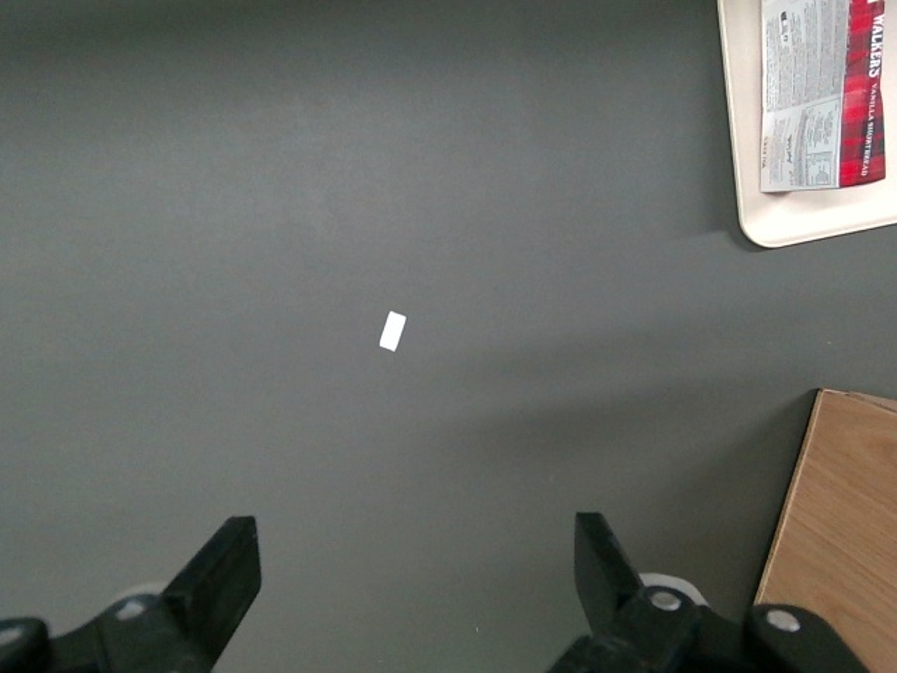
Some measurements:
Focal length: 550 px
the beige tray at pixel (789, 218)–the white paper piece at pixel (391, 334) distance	41 cm
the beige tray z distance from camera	53 cm
